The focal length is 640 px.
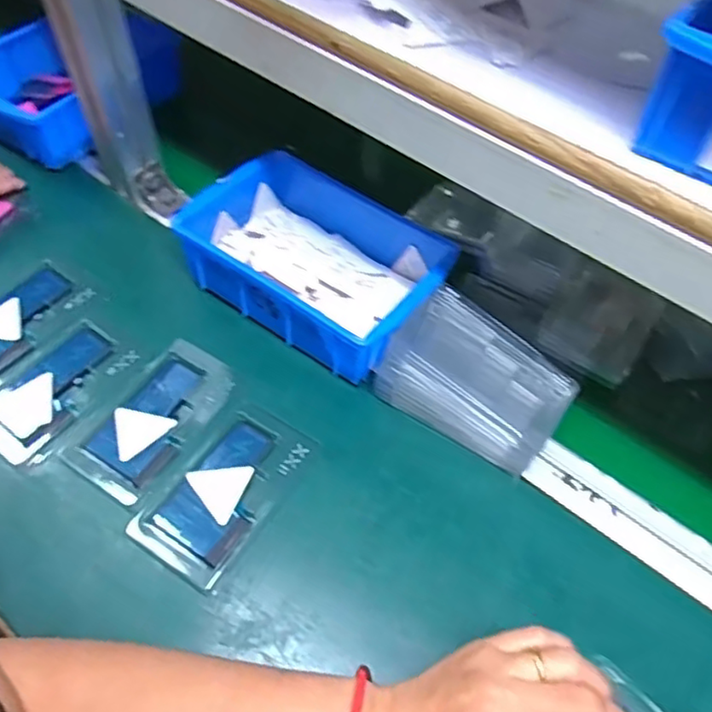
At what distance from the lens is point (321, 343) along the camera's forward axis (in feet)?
1.607

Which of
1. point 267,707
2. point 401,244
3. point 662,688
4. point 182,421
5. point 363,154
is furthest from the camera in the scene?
point 363,154

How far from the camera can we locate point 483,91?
0.355 metres

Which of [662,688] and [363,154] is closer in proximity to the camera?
[662,688]

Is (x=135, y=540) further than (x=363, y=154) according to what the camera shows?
No

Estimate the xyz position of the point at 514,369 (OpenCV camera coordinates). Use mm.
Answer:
(117, 10, 473)

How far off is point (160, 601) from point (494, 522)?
0.227 m

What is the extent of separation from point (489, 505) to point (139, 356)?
29.1 cm

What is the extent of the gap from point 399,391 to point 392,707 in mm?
218

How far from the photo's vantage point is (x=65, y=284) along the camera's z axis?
21.82 inches

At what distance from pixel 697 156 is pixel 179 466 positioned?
0.370 m

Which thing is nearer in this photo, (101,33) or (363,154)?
(101,33)

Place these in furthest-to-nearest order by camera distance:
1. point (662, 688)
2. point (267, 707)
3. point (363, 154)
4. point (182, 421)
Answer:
1. point (363, 154)
2. point (182, 421)
3. point (662, 688)
4. point (267, 707)

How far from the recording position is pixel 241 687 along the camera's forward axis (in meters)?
0.332

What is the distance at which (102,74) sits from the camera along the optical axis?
1.735 feet

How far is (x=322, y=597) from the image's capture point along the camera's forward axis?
1.355ft

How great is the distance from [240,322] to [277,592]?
8.80 inches

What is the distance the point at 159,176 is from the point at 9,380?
233 mm

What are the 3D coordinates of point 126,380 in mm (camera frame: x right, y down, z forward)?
(-176, 19, 497)

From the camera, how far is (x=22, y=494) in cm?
44.8

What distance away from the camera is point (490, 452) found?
0.461 m

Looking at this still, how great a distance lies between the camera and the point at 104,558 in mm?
418

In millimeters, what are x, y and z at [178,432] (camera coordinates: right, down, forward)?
(-131, 57, 476)
